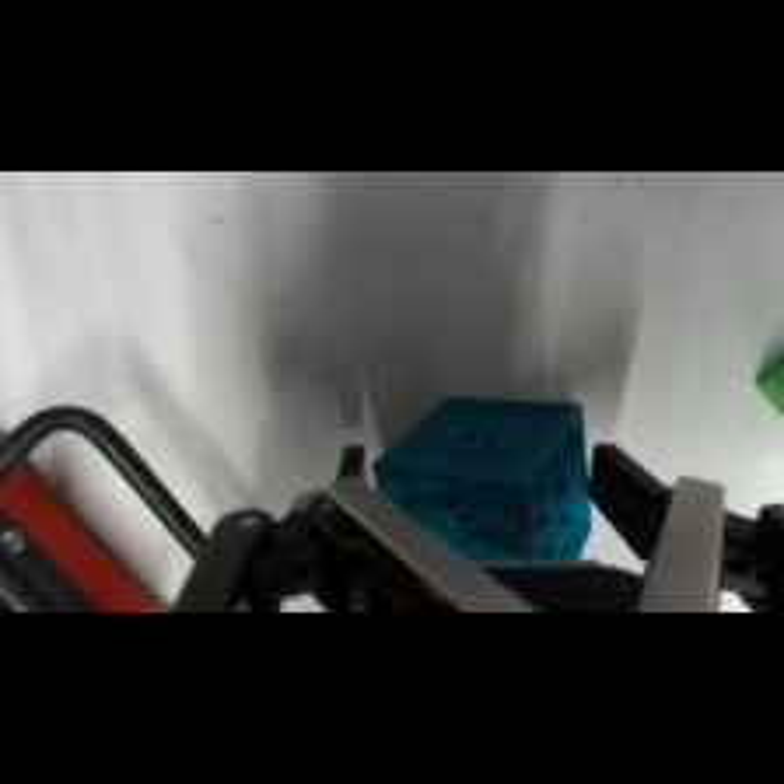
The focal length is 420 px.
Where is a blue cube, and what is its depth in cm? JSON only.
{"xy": [495, 481], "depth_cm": 12.6}
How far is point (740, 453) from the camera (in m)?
0.19
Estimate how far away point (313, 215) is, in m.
0.15
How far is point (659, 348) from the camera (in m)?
0.18
